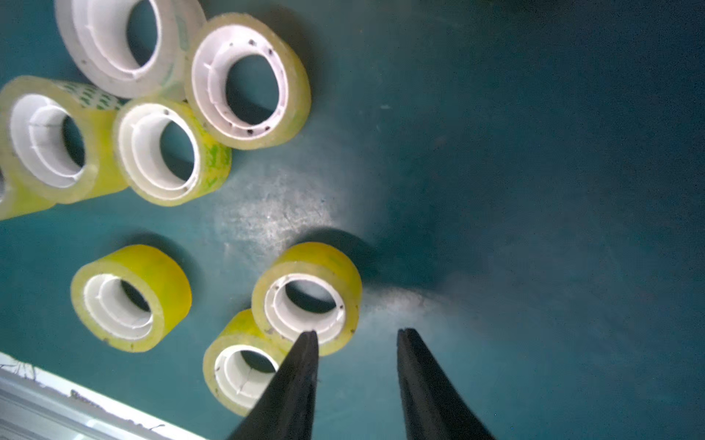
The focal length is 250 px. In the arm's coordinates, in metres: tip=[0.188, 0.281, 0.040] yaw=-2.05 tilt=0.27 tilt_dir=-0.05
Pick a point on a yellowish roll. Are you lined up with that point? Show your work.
Yellowish roll: pixel (314, 263)
Where the gripper would land: (354, 336)
Gap right in the picture ≈ -0.017 m
Gap up in the picture ≈ 0.030 m
Picture right, in the arm's axes = (cos(yaw), sin(yaw)) = (cos(-2.05), sin(-2.05)) = (-0.461, -0.887)
Picture up, in the arm's axes = (-sin(yaw), cos(yaw)) = (0.887, -0.461)
Move = gap right · picture right + gap up · picture up = -0.017 · (-0.461, -0.887) + 0.030 · (0.887, -0.461) = (0.034, 0.001) m
Goal = tip + move = (0.188, 0.281) + (0.034, 0.001) = (0.222, 0.282) m
Length of the move = √(0.034² + 0.001²) = 0.034 m
Lined up (within 0.02 m)? 0.034 ≥ 0.02, so no
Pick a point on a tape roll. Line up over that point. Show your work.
Tape roll: pixel (133, 327)
Where the gripper would land: (354, 336)
Gap right in the picture ≈ -0.113 m
Gap up in the picture ≈ -0.012 m, after correcting for the viewing angle (in raw pixels, the point is above the landing spot)
Picture right, in the arm's axes = (cos(yaw), sin(yaw)) = (cos(-2.05), sin(-2.05)) = (-0.461, -0.887)
Picture up, in the arm's axes = (-sin(yaw), cos(yaw)) = (0.887, -0.461)
Move = gap right · picture right + gap up · picture up = -0.113 · (-0.461, -0.887) + (-0.012) · (0.887, -0.461) = (0.041, 0.106) m
Goal = tip + move = (0.188, 0.281) + (0.041, 0.106) = (0.229, 0.387) m
Length of the move = √(0.041² + 0.106²) = 0.114 m
Lined up already (within 0.02 m)? 0.114 ≥ 0.02, so no
